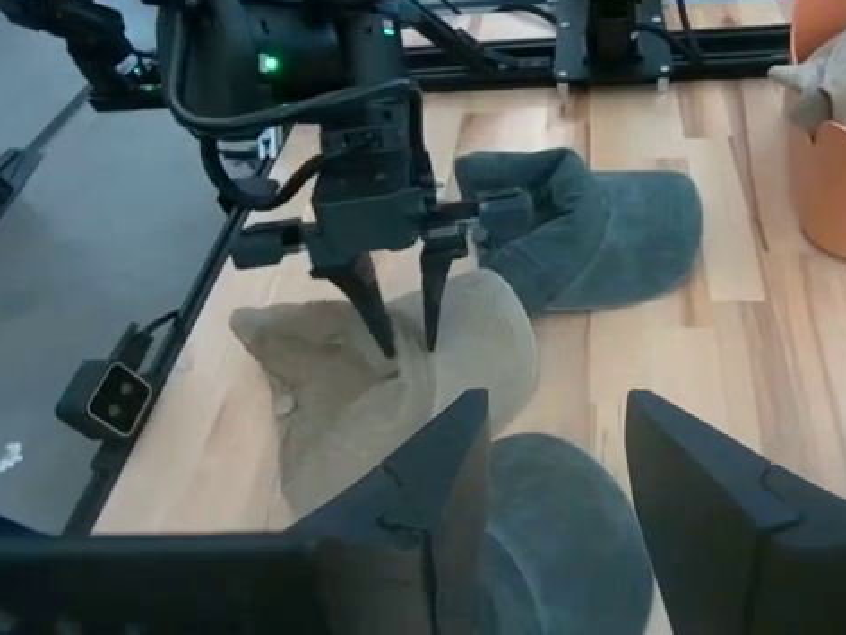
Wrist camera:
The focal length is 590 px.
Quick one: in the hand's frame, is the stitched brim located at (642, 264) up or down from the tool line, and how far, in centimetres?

6.5 centimetres down

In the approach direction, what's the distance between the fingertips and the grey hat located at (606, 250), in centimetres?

around 33.7 centimetres

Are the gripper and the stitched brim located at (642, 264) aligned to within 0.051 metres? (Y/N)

N

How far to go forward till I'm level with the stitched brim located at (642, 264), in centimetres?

around 34.0 centimetres

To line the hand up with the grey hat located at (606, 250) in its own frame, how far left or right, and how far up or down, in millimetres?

62 millimetres right, 53 millimetres down

